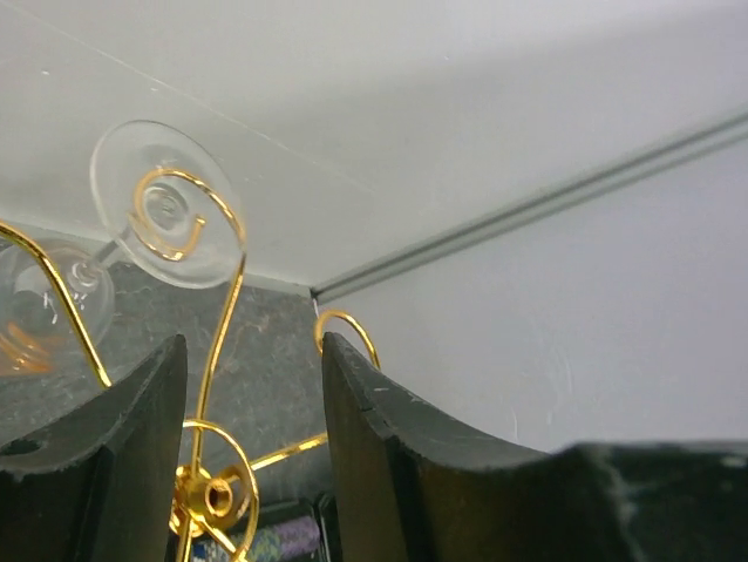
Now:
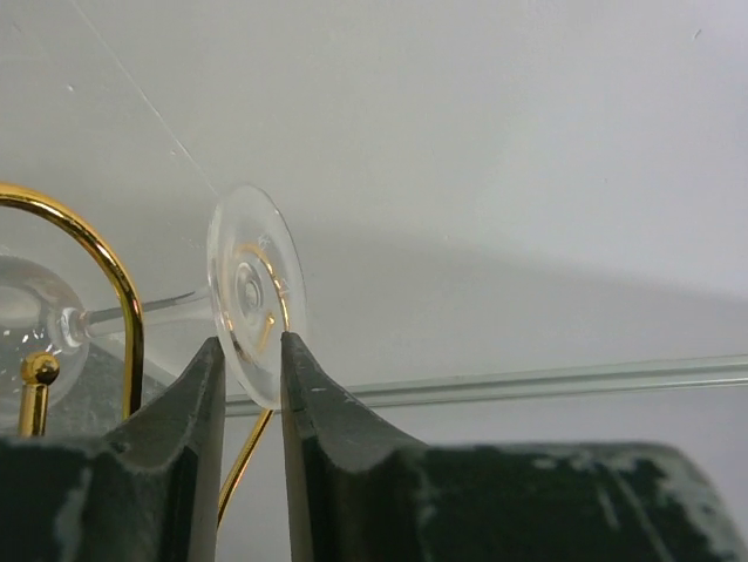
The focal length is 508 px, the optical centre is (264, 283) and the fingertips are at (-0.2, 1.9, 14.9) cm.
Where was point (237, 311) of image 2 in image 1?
[157, 230]
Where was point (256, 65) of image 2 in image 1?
out of view
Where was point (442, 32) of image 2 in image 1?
out of view
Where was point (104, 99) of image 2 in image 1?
[74, 69]
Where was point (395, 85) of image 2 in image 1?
out of view
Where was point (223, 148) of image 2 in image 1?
[190, 67]
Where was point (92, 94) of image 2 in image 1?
[63, 70]
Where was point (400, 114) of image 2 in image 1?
out of view
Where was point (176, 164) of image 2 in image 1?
[162, 98]
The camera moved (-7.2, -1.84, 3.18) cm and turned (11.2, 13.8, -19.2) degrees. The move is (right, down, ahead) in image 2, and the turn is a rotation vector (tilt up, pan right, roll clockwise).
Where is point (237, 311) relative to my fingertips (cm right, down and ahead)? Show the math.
Match in image 1: (157, 230)
Lens distortion: small
With the camera's turn undone = (157, 230) rotated by (-11.2, -13.8, 19.2) degrees = (32, 272)
Parallax in x = 32 - 237 = -205 px
Pixels from centre = 32 - 264 = -232 px
Depth = (focal length * move right - pixels from centre * move ahead) / parallax = (508 * (-7.2) - (-232) * 3.18) / (-205) = (-3657.6 - (-737.76)) / (-205) = -2919.84 / (-205) = 14.2 cm
Right of the camera = (x - centre x) * depth / focal length = (237 - 264) * 14.2 / 508 = -0.8 cm
Down from the camera = (y - centre y) * depth / focal length = (311 - 283) * 14.2 / 508 = 0.8 cm
From the fingertips = (right, down, depth) - fingertips = (-0.8, 0.8, 14.2) - (-0.2, 1.9, 14.9) = (-0.6, -1.1, -0.7) cm
If I closed now, would that point be between the fingertips? maybe
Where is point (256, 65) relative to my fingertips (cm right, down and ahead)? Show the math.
Match in image 1: out of view, so can't triangulate
Depth ~ 29.0 cm
Right of the camera = (x - centre x) * depth / focal length = (256 - 264) * 29.0 / 508 = -0.5 cm
Down from the camera = (y - centre y) * depth / focal length = (65 - 283) * 29.0 / 508 = -12.4 cm
From the fingertips = (right, down, depth) - fingertips = (-0.5, -12.4, 29.0) - (-0.2, 1.9, 14.9) = (-0.3, -14.3, 14.1) cm
If I closed now, would that point be between the fingertips? no
